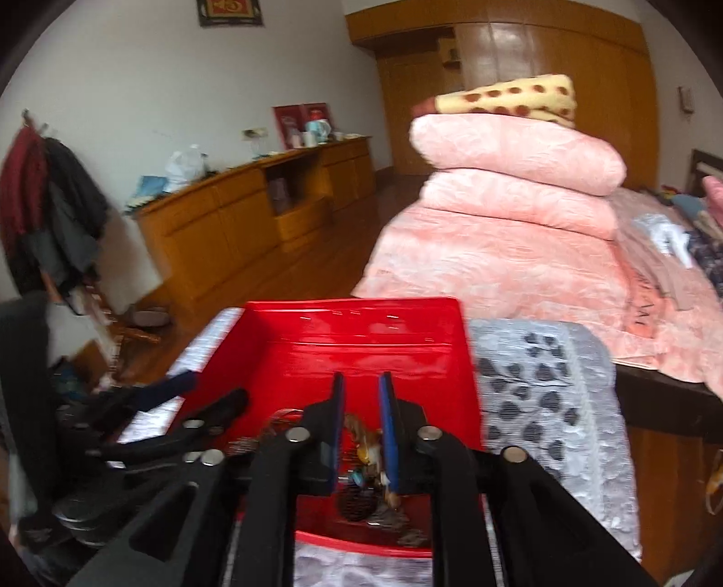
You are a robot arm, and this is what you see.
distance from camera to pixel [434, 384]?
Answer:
approximately 0.266 m
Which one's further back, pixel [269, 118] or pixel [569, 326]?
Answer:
pixel [269, 118]
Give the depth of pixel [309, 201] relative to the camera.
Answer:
approximately 2.047 m
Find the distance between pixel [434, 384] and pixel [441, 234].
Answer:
approximately 0.525 m
